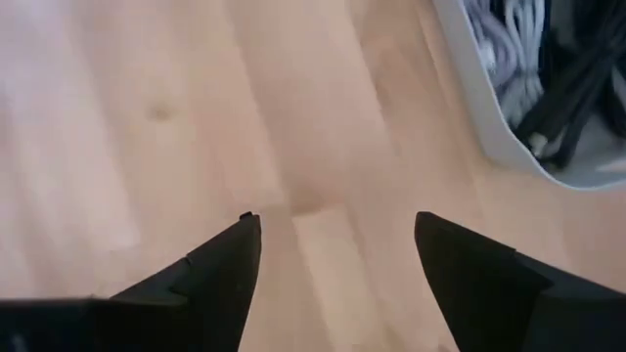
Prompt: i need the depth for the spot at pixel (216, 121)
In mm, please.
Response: Roughly 258 millimetres

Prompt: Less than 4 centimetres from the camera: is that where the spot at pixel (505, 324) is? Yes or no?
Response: No

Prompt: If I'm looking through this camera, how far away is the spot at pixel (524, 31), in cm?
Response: Roughly 21.3 centimetres

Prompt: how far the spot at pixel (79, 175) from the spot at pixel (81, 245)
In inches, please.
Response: Roughly 2.5 inches

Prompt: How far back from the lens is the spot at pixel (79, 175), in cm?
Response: Roughly 28.1 centimetres

